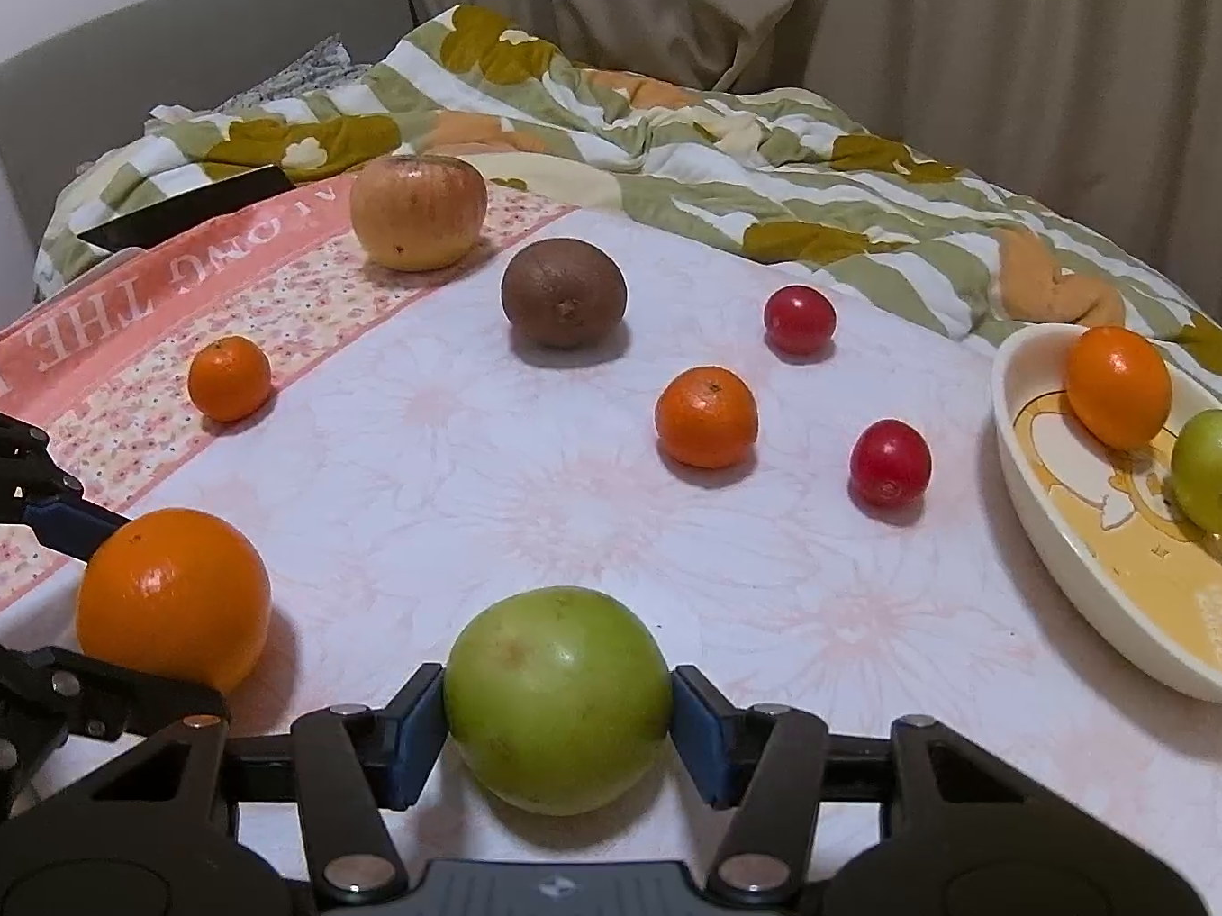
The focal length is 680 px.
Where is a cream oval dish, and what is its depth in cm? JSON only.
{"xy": [1086, 587], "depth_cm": 16.0}
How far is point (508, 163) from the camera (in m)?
0.802
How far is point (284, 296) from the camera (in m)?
0.332
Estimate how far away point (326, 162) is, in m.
0.937
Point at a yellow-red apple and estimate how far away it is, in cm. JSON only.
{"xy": [420, 211], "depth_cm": 29.7}
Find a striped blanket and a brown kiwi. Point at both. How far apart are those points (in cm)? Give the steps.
Striped blanket: at (636, 146), depth ≈ 89.6 cm
Brown kiwi: at (564, 292), depth ≈ 25.7 cm
Gap in the image plane ≈ 48.5 cm
Depth gap = 89.6 − 25.7 = 63.9 cm
Straight-line distance = √(gap in the image plane² + depth gap²) = √(48.5² + 63.9²) = 80.2 cm
